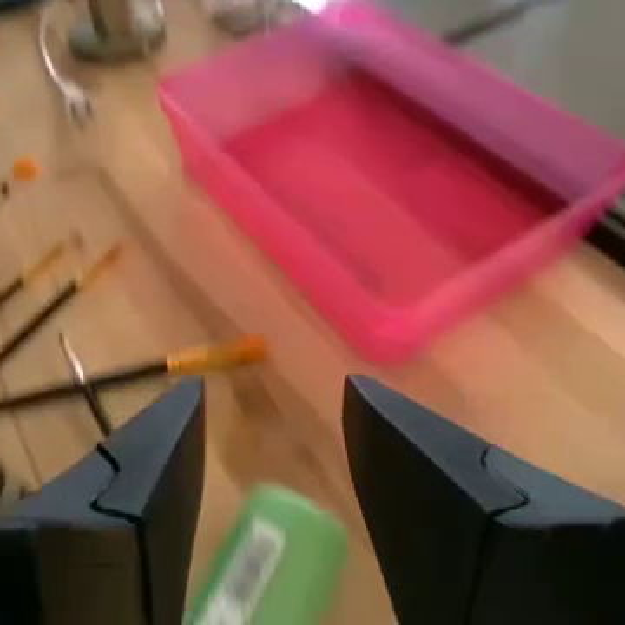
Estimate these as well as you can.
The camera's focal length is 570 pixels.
**How far from the tips of my gripper is the green bottle seen at (280,558)?**
Around 139 mm to the green bottle seen at (280,558).

**How much farther forward along the approach axis is the paintbrush seen at (203,358) than the fingertips?**
201 mm forward.

**How far left/right must the TCP travel to sit in line with the pink tray seen at (407,179)?**
Estimate: 114 mm right.

**How far does the hand need to go straight ahead to be even with the pink tray seen at (407,179)?**
319 mm.

**Does the paintbrush seen at (203,358) appear on the left or right relative to the tool tip?**
For the paintbrush seen at (203,358), it's left.

